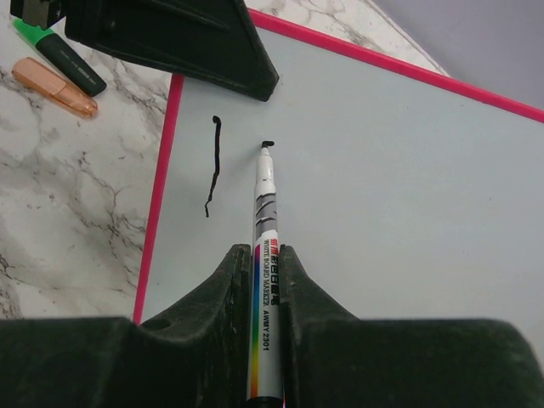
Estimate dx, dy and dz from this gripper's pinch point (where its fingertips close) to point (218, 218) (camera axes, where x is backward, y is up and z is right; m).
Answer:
(-0.073, 0.012, -0.030)

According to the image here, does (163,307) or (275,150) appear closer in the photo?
(275,150)

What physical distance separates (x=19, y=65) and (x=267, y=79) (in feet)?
1.089

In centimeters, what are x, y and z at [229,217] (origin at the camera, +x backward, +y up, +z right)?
(-22.3, -0.8, -2.5)

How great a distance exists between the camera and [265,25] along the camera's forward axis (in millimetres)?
162

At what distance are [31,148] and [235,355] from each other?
0.368 metres

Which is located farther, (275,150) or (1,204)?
(1,204)

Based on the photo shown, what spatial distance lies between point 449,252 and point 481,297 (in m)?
0.066

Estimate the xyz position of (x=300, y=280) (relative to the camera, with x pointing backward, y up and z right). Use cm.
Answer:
(-10.2, -2.1, 0.8)

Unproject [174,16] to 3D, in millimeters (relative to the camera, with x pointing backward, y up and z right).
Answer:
(-149, 76, -39)

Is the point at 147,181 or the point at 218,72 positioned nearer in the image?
the point at 218,72

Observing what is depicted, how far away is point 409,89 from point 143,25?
5.14 inches

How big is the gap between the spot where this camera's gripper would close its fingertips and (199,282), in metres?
0.116

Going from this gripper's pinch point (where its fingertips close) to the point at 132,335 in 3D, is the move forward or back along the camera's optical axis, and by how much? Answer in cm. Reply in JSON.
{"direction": "back", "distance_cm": 11.3}

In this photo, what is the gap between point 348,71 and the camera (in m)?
0.181

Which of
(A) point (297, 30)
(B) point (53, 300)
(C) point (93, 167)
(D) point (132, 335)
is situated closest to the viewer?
(D) point (132, 335)

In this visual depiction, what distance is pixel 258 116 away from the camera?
0.190 meters

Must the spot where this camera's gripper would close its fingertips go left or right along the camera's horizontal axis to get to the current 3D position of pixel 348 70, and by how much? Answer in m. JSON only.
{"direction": "right", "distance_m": 0.040}

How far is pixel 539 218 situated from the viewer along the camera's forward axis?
0.819 ft

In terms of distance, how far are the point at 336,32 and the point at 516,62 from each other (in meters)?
0.277

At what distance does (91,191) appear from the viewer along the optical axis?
36.9cm

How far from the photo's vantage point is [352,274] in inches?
10.27

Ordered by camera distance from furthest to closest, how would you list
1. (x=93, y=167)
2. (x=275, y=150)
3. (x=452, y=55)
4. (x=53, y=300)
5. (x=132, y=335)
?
1. (x=452, y=55)
2. (x=93, y=167)
3. (x=53, y=300)
4. (x=275, y=150)
5. (x=132, y=335)

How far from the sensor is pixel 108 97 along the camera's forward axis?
0.405m

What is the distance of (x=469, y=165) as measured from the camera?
220mm

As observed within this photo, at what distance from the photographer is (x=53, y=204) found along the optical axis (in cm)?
35.4

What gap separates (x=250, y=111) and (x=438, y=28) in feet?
1.755
